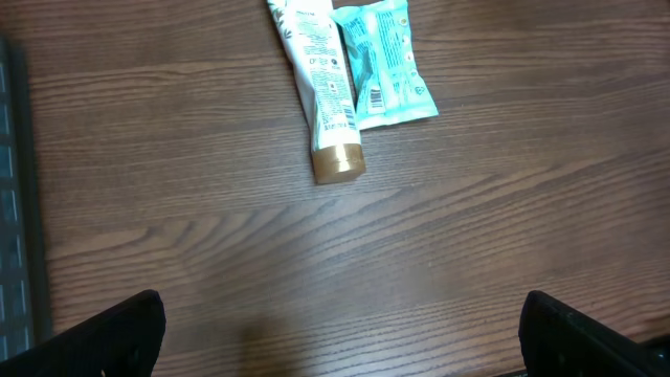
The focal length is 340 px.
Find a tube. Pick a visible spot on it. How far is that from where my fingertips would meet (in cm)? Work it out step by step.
Where the fingertips would meet: pixel (333, 309), depth ≈ 9.5 cm
Tube: pixel (306, 25), depth ≈ 32.9 cm
Ahead = object depth − fingertip depth = 32.9 − 9.5 = 23.4 cm
Right of the fingertips ≈ -2.8 cm
Down from the fingertips ≈ -19.3 cm
Straight-line distance = √(ahead² + right² + down²) = √(23.4² + (-2.8)² + (-19.3)²) = 30.5 cm
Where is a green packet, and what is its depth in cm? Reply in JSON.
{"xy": [396, 101], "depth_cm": 34.1}
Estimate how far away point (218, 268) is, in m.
0.33
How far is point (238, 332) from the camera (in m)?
0.32
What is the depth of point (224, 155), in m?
0.34
